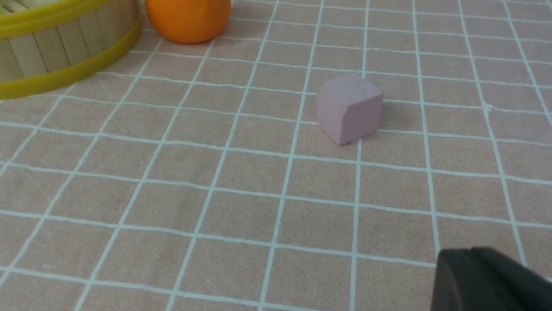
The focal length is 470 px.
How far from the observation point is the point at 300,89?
40.5cm

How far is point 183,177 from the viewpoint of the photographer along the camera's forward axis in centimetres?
32.8

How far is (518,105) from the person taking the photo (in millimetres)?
386

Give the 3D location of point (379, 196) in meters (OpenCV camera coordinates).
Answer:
(0.068, 0.027, 0.313)

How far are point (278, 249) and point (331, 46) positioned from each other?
24.3 cm

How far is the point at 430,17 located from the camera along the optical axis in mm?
498

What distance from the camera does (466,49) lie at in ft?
1.478

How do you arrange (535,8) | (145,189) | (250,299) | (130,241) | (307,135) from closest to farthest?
(250,299), (130,241), (145,189), (307,135), (535,8)

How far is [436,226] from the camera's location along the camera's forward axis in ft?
0.965

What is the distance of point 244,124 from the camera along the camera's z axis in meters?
0.371

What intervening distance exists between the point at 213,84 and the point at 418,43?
20.1cm

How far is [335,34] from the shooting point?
0.475 meters

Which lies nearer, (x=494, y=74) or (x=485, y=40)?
(x=494, y=74)

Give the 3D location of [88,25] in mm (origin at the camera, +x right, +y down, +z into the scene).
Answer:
(-155, -107, 400)

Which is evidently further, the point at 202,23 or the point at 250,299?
the point at 202,23

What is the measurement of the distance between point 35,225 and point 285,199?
6.20 inches

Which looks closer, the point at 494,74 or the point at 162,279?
the point at 162,279

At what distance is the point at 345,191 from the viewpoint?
12.46 inches

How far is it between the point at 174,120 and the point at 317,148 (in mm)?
115

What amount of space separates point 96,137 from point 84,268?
119 mm

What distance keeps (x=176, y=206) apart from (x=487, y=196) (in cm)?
20.4

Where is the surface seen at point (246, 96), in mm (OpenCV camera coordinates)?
(-24, -49, 399)

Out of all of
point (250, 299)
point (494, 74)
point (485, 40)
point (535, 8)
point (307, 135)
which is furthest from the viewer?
point (535, 8)
